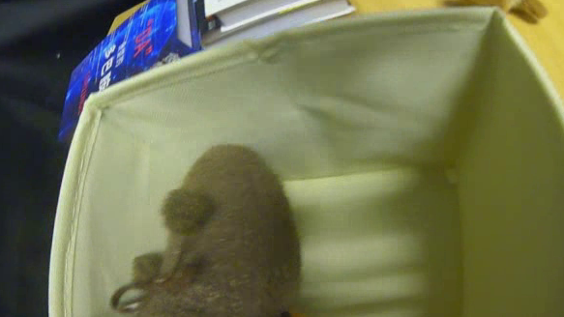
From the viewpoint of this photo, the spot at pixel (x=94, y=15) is 57.1cm away.
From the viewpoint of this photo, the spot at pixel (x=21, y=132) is 56.6cm away.
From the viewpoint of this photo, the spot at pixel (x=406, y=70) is 13.5cm away.
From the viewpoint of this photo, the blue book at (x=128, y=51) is 34.4cm away.
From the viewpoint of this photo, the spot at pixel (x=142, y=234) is 15.7cm away.
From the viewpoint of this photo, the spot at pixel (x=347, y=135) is 19.6cm away.
